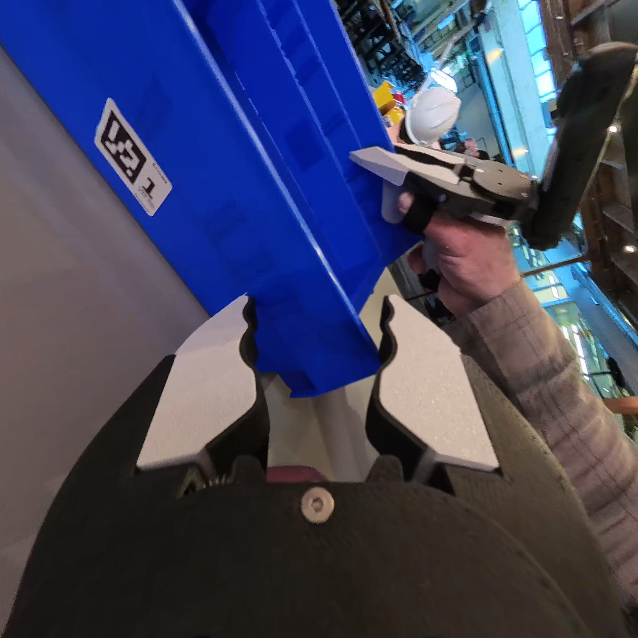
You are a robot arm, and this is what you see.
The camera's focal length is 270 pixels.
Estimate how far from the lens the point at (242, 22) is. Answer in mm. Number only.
237
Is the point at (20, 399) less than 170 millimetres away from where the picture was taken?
Yep
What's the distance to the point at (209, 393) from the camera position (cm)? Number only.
7.5
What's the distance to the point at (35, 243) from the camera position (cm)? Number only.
11.8
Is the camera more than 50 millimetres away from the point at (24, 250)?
Yep
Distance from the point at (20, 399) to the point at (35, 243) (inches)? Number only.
2.6
